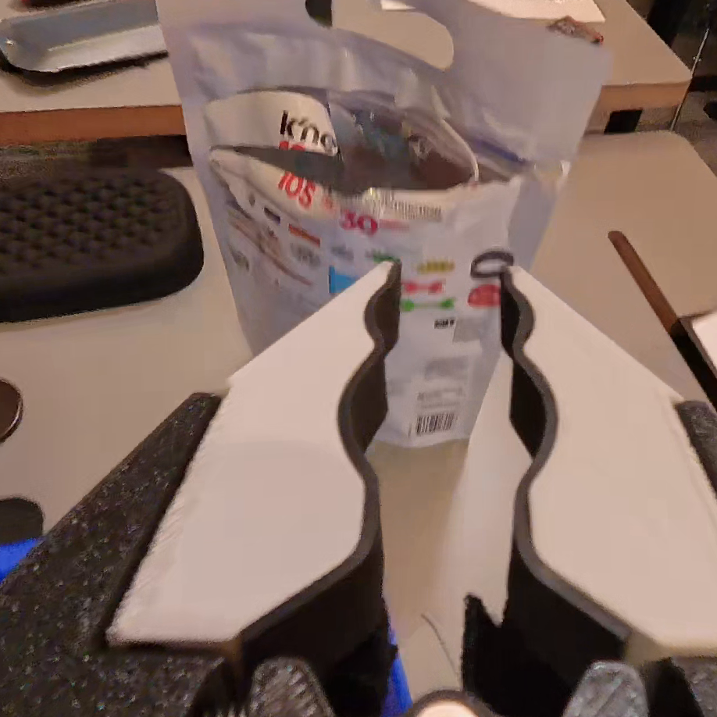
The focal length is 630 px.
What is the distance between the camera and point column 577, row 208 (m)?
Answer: 0.626 m.
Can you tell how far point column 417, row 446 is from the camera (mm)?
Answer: 467 mm.
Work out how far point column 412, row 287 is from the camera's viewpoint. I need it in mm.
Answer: 328 mm.
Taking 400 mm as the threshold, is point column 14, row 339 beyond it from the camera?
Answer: Yes.
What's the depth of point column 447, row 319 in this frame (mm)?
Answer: 355 mm.
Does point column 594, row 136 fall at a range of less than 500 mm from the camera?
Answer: No.
